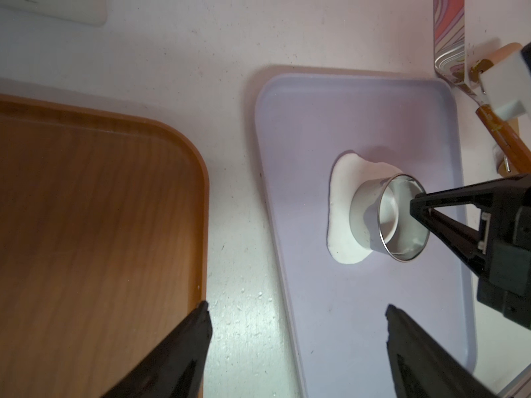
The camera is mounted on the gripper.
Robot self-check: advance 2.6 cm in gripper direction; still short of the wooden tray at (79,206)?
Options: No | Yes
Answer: Yes
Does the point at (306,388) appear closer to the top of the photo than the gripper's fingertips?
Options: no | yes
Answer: no
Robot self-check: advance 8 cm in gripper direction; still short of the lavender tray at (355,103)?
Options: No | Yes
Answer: Yes
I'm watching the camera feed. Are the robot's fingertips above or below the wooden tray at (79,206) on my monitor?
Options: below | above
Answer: below
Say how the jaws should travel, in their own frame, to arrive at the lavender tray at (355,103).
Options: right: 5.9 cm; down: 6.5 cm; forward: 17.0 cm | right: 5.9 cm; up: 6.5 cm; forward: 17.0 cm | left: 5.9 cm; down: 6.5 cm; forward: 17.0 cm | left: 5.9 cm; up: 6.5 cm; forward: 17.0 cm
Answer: right: 5.9 cm; up: 6.5 cm; forward: 17.0 cm
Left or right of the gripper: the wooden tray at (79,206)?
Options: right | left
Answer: left
